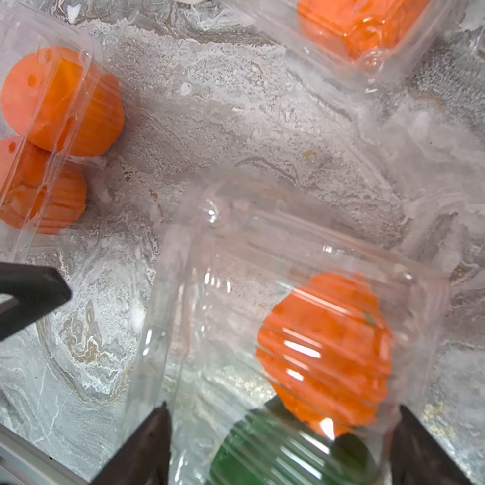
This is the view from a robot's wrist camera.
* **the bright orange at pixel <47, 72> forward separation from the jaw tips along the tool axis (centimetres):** 17.8
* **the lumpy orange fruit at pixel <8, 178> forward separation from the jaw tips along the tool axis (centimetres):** 15.9
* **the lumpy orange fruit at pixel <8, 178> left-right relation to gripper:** left
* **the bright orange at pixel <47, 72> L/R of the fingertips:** left
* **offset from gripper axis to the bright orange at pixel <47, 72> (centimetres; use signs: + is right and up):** [-15.4, 8.1]
